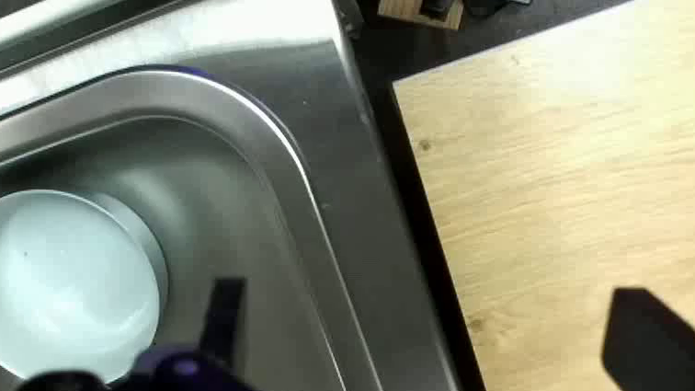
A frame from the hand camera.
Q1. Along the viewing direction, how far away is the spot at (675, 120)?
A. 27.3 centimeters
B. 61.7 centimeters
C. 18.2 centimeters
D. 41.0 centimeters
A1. D

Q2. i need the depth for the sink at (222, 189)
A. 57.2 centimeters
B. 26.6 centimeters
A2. A

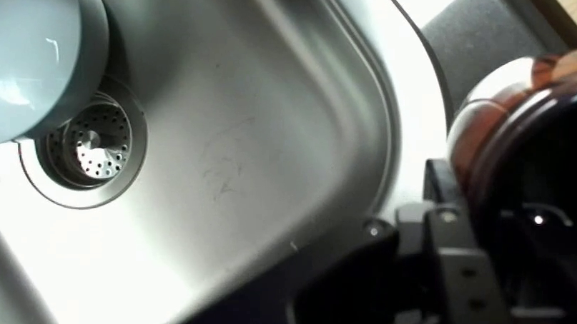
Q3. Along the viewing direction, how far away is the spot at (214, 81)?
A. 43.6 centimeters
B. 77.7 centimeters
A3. A

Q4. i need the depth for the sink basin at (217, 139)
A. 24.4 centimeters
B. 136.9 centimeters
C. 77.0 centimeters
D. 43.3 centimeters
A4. D

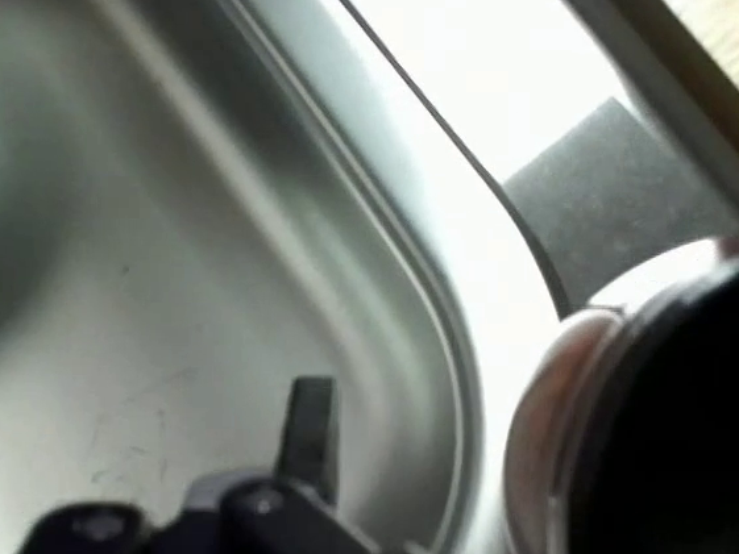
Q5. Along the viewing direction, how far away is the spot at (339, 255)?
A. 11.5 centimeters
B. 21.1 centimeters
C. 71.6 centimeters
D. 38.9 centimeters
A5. D

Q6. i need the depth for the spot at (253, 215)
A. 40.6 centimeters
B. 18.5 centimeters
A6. A

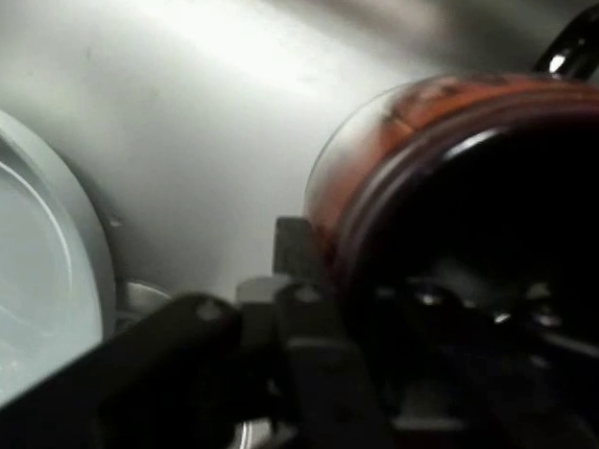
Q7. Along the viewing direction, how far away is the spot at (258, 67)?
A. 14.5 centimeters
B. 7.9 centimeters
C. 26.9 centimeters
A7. C

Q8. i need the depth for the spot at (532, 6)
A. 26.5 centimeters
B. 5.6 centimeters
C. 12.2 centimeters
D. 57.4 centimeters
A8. A

